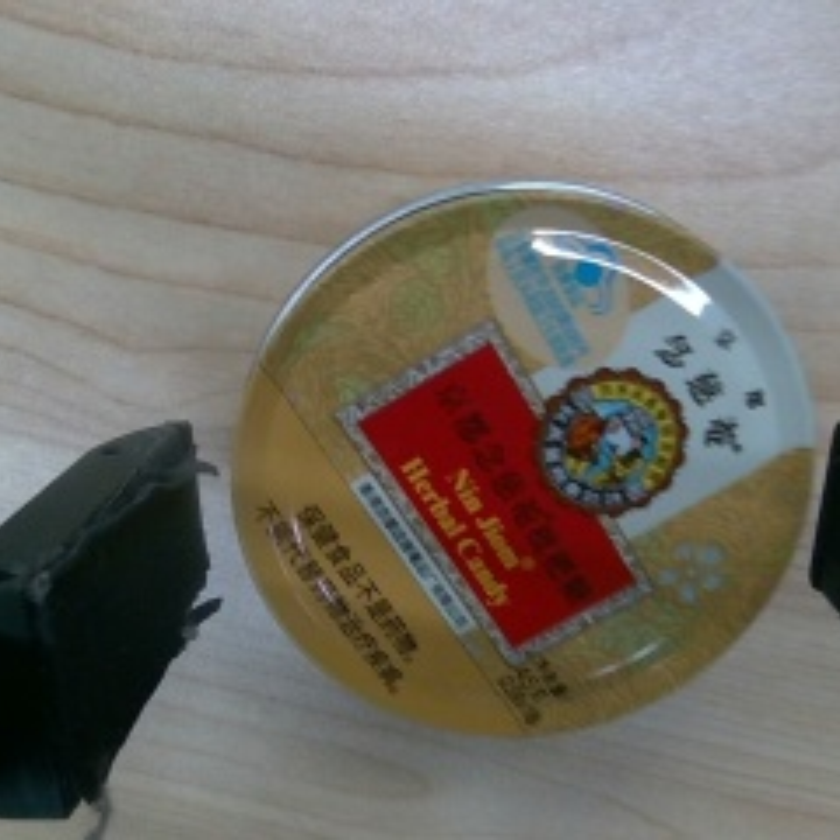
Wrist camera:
> What gripper opening do I need for the red label, in metres?
0.015 meters.
> What gripper opening do I need for the round gold candy tin, in metres?
0.068 meters.
